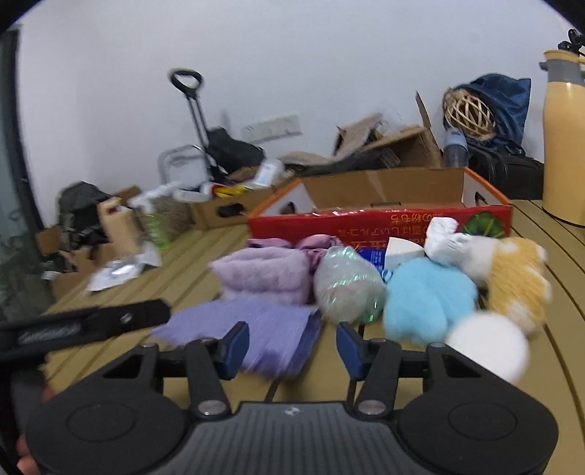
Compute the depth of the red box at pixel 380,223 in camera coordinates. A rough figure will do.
0.29 metres

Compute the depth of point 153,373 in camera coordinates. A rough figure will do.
0.07 metres

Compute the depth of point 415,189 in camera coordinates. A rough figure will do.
0.46 metres

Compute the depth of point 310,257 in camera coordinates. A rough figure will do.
0.28 metres

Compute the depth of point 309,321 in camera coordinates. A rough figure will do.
0.22 metres

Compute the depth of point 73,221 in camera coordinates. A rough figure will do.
1.11 metres

